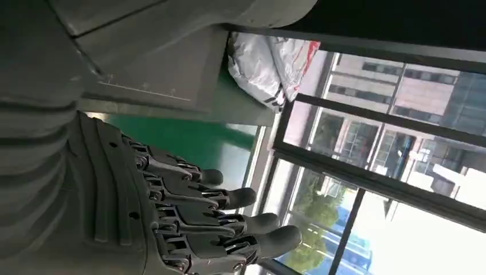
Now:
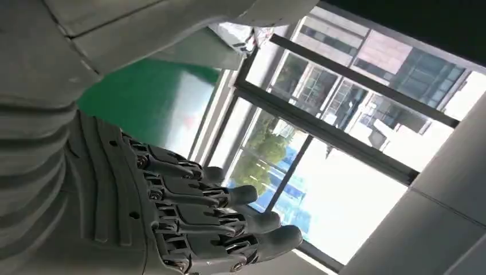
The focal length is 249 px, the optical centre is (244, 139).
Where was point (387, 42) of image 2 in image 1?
[424, 85]
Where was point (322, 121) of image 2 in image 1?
[372, 172]
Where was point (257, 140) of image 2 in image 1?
[304, 203]
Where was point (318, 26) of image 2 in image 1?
[347, 82]
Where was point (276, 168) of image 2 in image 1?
[330, 232]
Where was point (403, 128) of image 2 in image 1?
[471, 171]
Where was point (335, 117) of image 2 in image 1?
[386, 169]
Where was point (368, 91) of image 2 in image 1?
[416, 136]
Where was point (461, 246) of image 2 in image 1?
out of view
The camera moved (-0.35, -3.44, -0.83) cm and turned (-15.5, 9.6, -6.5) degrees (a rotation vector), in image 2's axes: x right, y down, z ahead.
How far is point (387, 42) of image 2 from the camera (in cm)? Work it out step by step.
Same point in image 1: (424, 85)
Lens distortion: small
Corrected for the turn = (424, 85) rotated by (15.5, -9.6, 6.5) degrees = (387, 37)
Shift in y = 37 - 42 = -5 px, too small to triangulate
Estimated depth: about 231.9 cm
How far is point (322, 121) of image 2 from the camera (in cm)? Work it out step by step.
Same point in image 1: (372, 172)
Lens distortion: small
Corrected for the turn = (372, 172) rotated by (15.5, -9.6, 6.5) degrees = (322, 115)
Shift in y = 115 - 121 = -6 px, too small to triangulate
Estimated depth: about 255.7 cm
